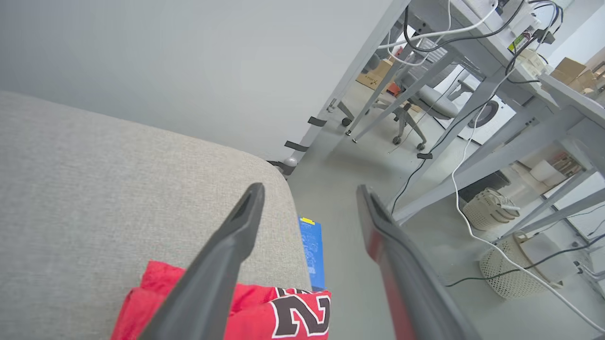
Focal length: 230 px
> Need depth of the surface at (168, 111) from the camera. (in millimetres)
496 mm
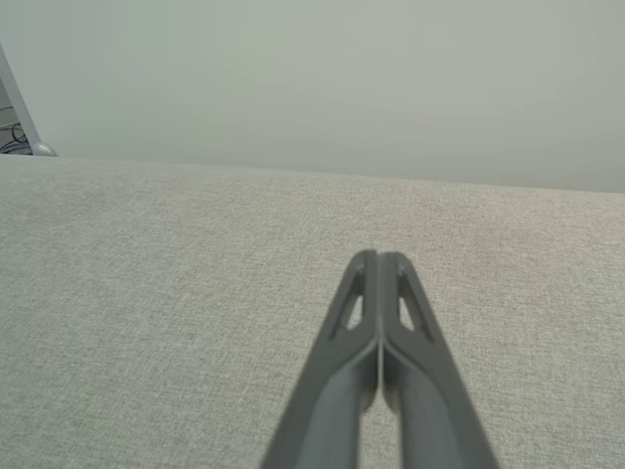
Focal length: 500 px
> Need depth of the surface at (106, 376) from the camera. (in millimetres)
275 mm
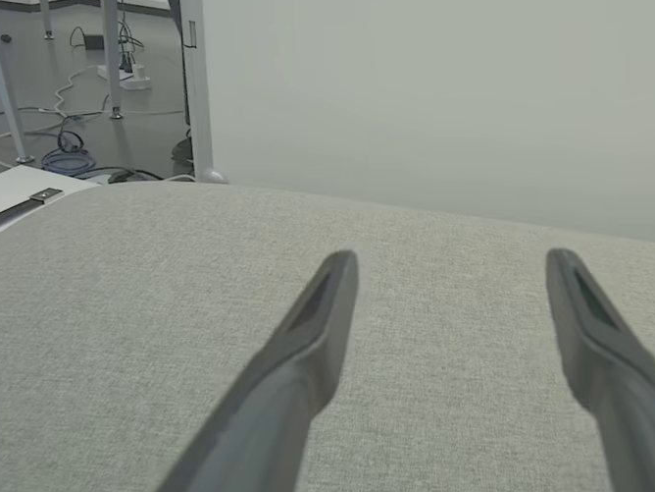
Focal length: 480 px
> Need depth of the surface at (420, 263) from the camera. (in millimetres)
373 mm
